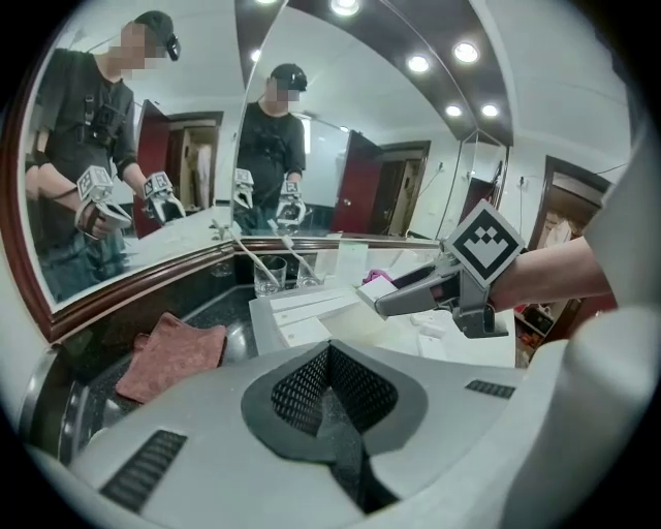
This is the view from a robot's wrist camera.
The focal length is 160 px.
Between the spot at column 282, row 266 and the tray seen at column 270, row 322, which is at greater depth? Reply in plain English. Of the spot at column 282, row 266 and the tray seen at column 270, row 322, the one sitting further away is the spot at column 282, row 266.
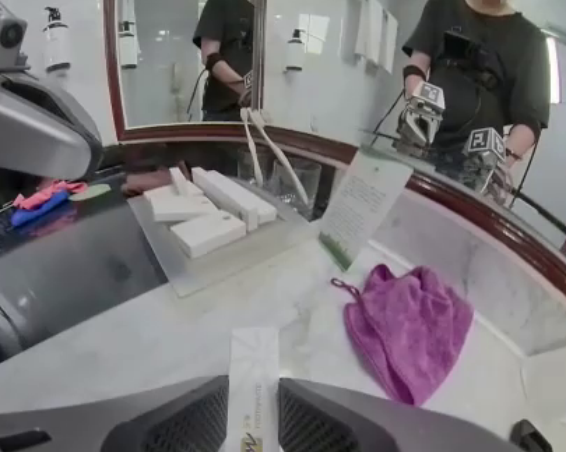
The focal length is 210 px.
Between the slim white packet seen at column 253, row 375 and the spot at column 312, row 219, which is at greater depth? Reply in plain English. Of the slim white packet seen at column 253, row 375 and the spot at column 312, row 219, the one sitting further away is the spot at column 312, row 219.
